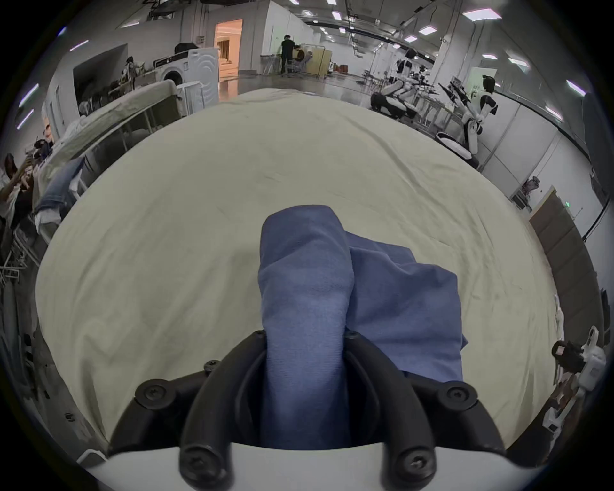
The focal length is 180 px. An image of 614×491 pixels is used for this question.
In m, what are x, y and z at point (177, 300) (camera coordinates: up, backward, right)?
(-0.048, -0.131, -0.116)

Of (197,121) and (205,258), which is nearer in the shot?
(205,258)

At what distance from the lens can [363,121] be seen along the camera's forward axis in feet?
1.615

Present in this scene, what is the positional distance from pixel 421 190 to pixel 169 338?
0.427 meters

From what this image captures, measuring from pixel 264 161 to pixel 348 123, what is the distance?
341mm

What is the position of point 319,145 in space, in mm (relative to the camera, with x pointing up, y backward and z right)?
(197, -319, 25)

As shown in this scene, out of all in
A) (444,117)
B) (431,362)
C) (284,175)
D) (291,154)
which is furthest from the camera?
(444,117)

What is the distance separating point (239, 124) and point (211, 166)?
19.1 centimetres

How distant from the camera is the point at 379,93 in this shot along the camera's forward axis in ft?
8.117

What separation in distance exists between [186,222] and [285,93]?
30.11 inches

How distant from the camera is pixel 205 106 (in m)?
1.581

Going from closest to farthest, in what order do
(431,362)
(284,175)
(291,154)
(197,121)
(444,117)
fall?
(431,362) < (284,175) < (291,154) < (197,121) < (444,117)

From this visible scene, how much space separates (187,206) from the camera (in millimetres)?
190

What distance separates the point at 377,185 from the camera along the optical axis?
0.271 metres

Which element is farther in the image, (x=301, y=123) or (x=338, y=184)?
(x=301, y=123)

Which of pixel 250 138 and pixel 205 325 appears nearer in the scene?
pixel 205 325

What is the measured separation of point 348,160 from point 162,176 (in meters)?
0.320

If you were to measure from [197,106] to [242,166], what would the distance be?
7.204 feet

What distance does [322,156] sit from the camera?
294mm

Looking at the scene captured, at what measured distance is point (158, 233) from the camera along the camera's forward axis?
0.163 meters

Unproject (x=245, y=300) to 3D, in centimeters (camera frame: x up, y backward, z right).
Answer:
(-4.5, -14.5, -5.2)

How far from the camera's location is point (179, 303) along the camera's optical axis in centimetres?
13.0

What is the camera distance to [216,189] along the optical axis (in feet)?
0.694
